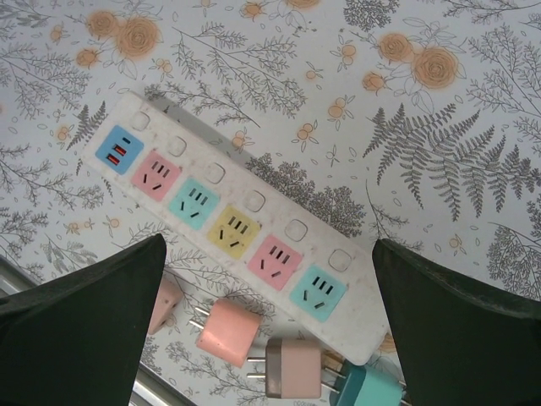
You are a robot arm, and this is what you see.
What are the components, in centimetres, of the vector that starts at the fingertips and ends at the pink adapter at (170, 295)? Use camera axes x right, y up, z backward. (-8.4, -6.0, -13.1)
the fingertips are the origin. camera axes are x right, y up, z backward. where is the teal plug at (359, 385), in centimetres? (7.0, -12.3, -10.7)
Please provide the x, y, z coordinates, in centimetres, of the white power strip in a frame centered at the closed fingertips of the gripper and aligned with the camera (x right, y up, z backward). (1.9, -2.6, -11.8)
